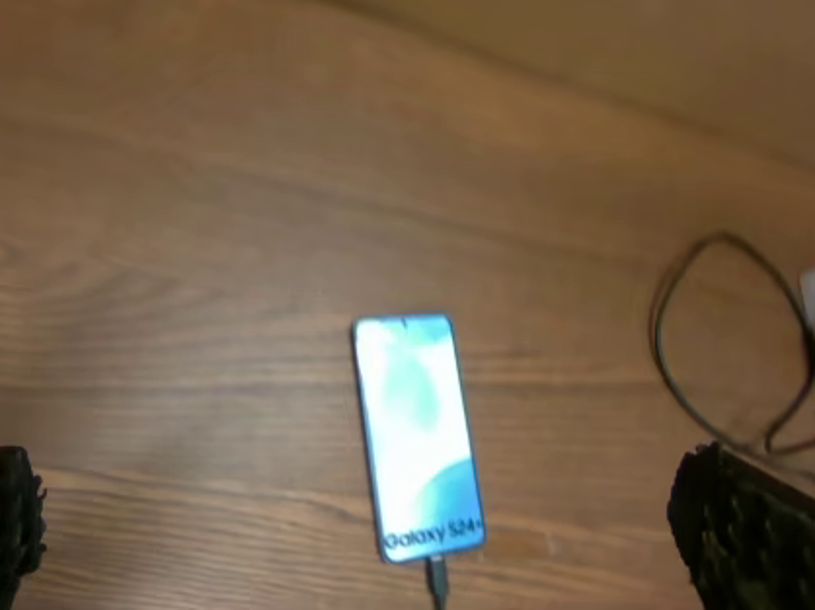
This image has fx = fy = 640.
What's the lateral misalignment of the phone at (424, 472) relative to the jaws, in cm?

Should be 5.3 cm to the right.

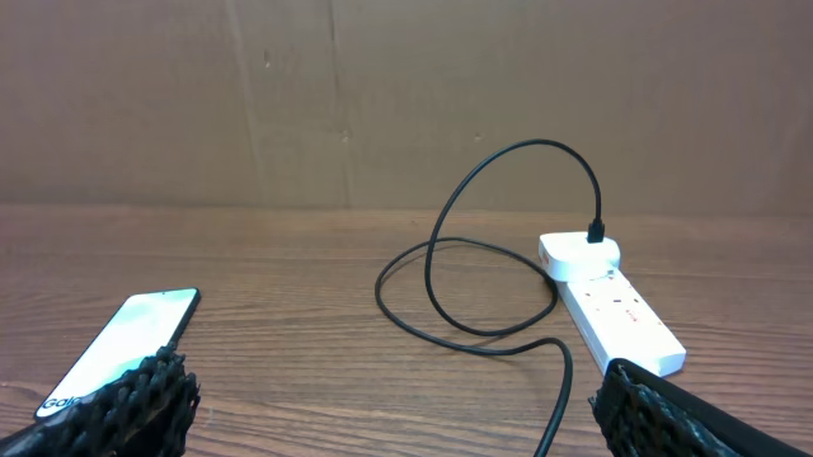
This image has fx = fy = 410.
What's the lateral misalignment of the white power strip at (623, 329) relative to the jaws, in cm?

Should be 17.9 cm to the right.

